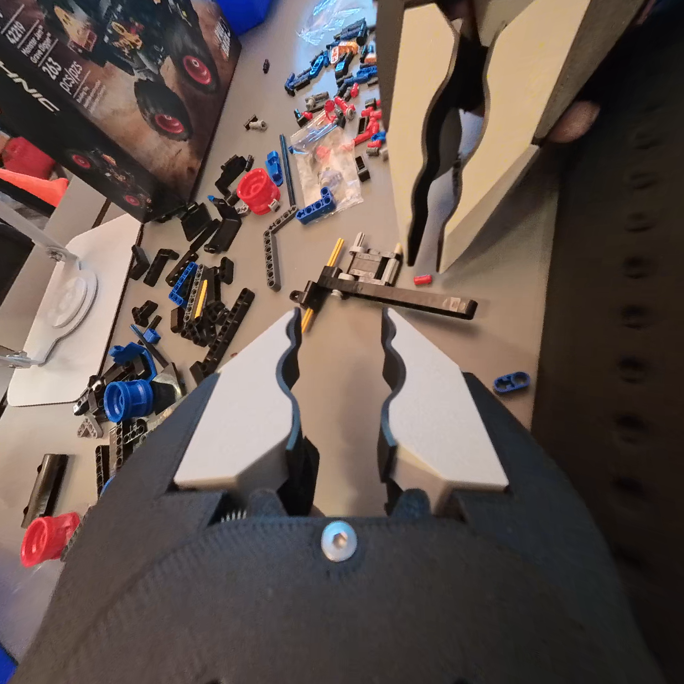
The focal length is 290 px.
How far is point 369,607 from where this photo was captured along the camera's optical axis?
0.04m

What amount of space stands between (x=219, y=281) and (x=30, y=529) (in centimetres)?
23.2

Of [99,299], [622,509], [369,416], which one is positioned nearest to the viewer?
[622,509]

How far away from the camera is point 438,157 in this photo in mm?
143

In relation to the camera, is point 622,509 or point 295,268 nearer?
point 622,509

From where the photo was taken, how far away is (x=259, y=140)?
0.29 m

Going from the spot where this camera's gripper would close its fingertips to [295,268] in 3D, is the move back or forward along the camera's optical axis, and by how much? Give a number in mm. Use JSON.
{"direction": "forward", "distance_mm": 66}

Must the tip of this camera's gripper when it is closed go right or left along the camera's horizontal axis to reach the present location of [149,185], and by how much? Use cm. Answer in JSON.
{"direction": "left", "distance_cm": 18.3}

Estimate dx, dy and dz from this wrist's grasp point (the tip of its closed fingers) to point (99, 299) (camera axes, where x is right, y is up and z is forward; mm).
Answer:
(-264, 31, 161)

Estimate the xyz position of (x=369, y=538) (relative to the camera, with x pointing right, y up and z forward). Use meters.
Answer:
(0.005, -0.034, 0.049)

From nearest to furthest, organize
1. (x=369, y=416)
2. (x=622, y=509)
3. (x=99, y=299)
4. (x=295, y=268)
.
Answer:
(x=622, y=509) → (x=369, y=416) → (x=295, y=268) → (x=99, y=299)

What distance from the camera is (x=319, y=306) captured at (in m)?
0.20

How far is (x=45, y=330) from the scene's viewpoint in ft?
1.10

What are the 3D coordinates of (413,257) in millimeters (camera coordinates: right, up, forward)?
(41, 49, 164)

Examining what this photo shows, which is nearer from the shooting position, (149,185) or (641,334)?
(641,334)

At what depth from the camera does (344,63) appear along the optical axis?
0.855ft

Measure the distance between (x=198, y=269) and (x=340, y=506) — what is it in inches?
8.65

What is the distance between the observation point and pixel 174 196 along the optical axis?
284 mm

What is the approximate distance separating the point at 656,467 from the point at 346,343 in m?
0.14

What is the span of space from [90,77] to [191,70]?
0.12 meters

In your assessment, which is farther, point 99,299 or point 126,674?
point 99,299

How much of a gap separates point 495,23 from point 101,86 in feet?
0.93

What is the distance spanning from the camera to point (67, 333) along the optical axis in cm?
30.9

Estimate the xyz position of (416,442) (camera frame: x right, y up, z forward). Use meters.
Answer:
(0.018, -0.025, 0.070)

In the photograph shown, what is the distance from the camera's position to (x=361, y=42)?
0.881 ft

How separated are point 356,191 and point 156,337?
208 mm

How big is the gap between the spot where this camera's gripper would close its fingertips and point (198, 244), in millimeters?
197
